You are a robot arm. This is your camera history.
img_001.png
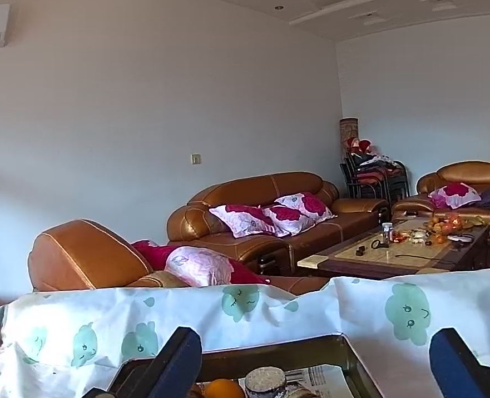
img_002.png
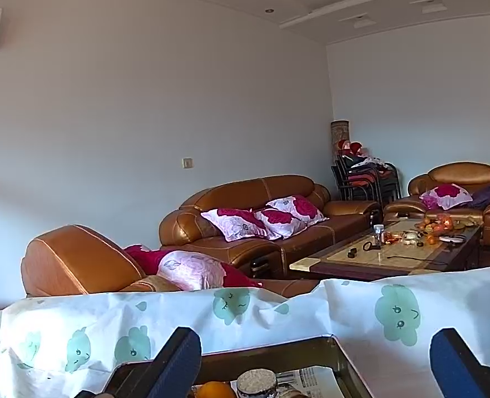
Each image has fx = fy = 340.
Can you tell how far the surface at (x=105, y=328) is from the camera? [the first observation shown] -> 1.2 feet
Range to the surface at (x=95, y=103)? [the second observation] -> 8.1 feet
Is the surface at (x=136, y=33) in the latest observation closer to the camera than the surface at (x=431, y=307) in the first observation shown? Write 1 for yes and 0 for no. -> 0
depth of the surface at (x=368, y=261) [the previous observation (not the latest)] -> 5.1 feet
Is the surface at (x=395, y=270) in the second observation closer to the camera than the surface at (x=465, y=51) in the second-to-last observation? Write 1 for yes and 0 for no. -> 1
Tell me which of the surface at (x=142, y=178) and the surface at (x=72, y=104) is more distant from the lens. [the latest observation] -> The surface at (x=142, y=178)
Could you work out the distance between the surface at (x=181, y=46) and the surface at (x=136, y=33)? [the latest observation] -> 1.6 feet
